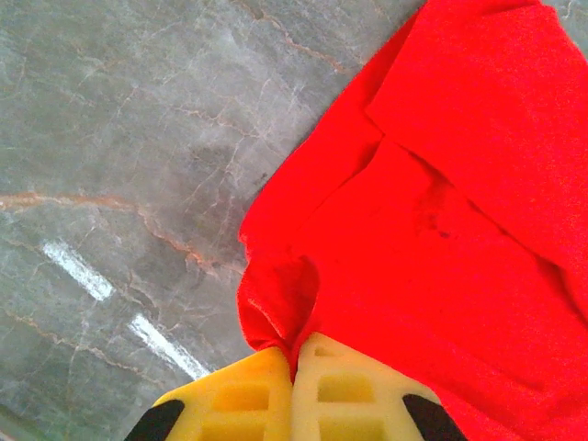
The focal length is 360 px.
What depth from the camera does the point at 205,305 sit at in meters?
0.201

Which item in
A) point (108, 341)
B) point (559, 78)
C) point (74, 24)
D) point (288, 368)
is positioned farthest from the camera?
point (559, 78)

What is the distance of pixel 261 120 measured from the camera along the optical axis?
0.194m

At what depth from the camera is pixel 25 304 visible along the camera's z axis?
0.180 meters

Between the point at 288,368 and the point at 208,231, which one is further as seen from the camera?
the point at 208,231

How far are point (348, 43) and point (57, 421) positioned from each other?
0.848ft

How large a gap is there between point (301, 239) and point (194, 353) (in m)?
0.089

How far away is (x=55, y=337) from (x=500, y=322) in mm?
256

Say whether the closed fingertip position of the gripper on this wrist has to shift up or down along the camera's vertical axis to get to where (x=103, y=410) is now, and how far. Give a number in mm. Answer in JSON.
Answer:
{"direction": "down", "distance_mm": 69}

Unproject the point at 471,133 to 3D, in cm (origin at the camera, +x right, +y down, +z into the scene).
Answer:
(10.5, -5.1, 20.7)

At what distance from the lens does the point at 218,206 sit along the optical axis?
0.195 metres

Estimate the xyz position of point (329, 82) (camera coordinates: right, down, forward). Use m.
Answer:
(0.022, -0.077, 0.199)

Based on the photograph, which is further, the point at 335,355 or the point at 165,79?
the point at 165,79

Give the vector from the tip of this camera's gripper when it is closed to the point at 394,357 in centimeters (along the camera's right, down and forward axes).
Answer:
(6.0, 4.4, 11.5)

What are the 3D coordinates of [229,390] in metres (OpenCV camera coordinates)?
(-0.012, 0.033, 0.070)

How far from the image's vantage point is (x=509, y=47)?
204 mm

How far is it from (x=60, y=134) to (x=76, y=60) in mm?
36

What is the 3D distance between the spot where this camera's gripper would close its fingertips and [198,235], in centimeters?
11.6

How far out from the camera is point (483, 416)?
8.70 inches

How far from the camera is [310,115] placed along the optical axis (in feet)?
0.655

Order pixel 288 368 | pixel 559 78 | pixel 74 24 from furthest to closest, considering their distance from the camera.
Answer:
pixel 559 78, pixel 74 24, pixel 288 368

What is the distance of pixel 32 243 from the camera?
0.580ft

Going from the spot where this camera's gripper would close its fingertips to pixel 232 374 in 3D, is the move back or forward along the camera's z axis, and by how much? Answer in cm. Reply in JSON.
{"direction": "back", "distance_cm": 2.1}

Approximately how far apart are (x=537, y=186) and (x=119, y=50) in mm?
244

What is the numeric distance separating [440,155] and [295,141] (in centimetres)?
8.5

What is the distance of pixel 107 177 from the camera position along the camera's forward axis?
0.180m
